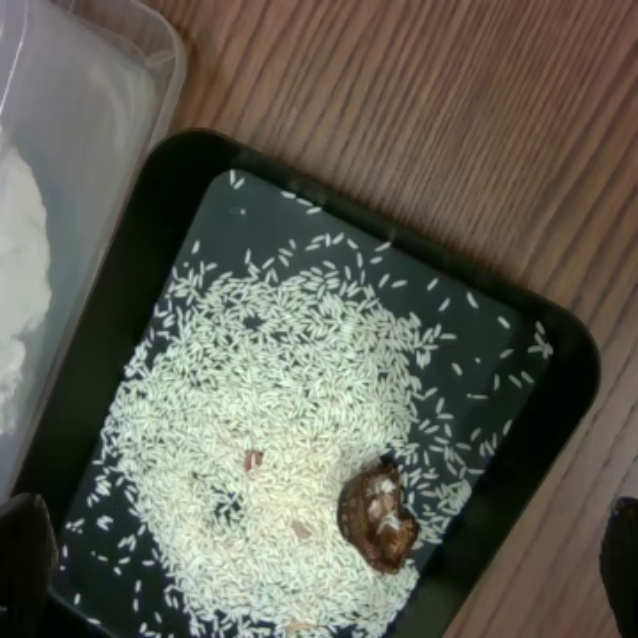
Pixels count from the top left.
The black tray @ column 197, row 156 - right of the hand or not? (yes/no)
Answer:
No.
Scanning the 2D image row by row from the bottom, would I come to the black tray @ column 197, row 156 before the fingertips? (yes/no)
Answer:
No.
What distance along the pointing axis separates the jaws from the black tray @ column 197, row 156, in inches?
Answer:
6.8 in ahead.
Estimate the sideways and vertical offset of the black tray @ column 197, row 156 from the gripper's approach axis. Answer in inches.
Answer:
Go 2.1 in left and 1.3 in up.
